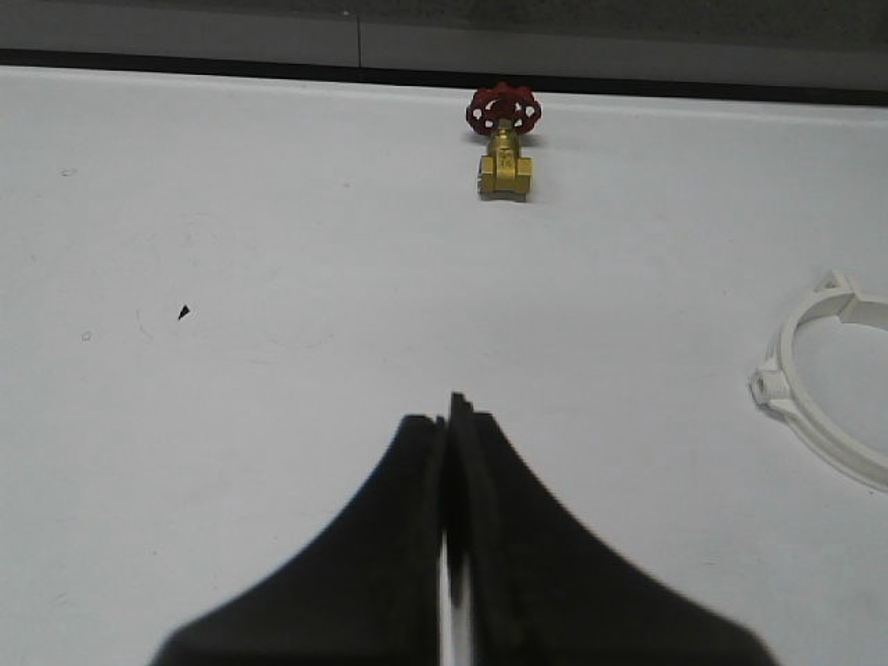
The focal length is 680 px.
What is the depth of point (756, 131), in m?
0.515
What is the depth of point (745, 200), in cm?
46.8
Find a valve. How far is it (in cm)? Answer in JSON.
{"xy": [504, 111], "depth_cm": 47.4}
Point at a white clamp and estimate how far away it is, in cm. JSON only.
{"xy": [774, 385], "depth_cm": 36.0}
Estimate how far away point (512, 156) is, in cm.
45.2
